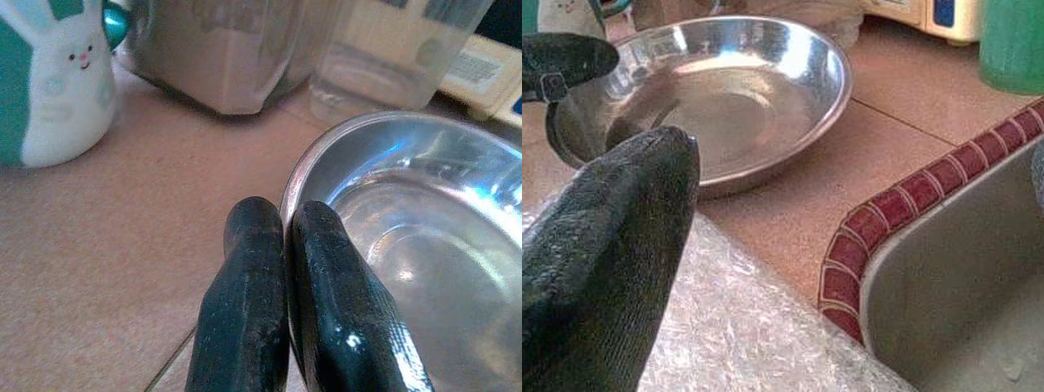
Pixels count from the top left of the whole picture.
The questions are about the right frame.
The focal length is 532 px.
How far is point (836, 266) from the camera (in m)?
0.221
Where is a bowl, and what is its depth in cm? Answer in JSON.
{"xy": [722, 83], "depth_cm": 36.9}
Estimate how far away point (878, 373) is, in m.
0.151
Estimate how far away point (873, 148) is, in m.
0.298
